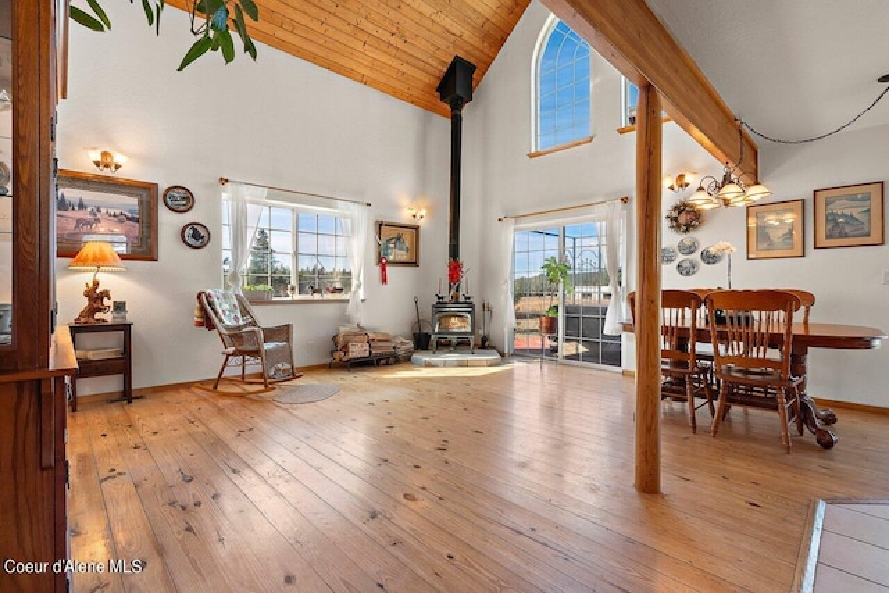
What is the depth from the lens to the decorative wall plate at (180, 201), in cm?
423.0
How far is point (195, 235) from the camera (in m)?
4.35
